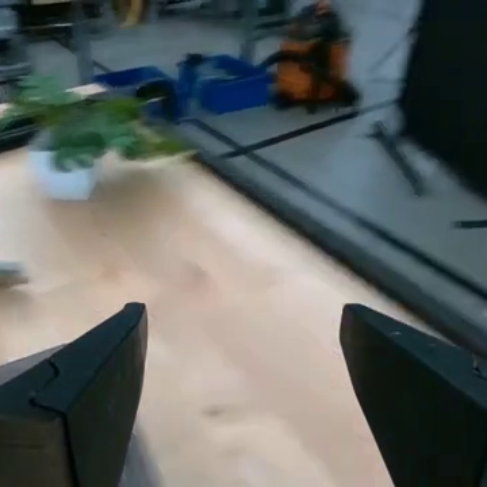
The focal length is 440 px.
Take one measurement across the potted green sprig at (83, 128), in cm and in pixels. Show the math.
Physical span ≈ 12.8 cm
Endpoints: (32, 164), (127, 98)
Span in the image = √((127 - 32)² + (164 - 98)²) = 116 px
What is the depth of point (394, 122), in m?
2.581
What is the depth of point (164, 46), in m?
3.355
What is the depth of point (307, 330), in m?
0.361
